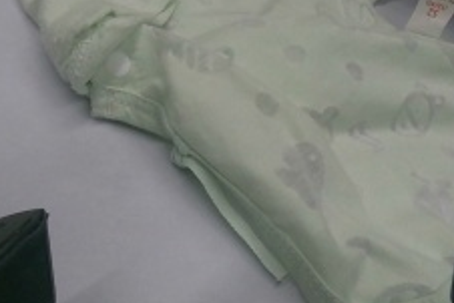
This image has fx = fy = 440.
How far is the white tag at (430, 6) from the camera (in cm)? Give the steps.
Actual span: about 1.9 cm
Opposite edges: (418, 0), (450, 16)
Apparent span = sqrt((450 - 418)^2 + (16 - 0)^2) = 36 px
Depth = focal length * actual span / apparent span = 440 * 1.9 / 36 = 23.2 cm
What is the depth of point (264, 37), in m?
0.177
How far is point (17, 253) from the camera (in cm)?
7.3
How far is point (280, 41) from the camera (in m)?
0.175
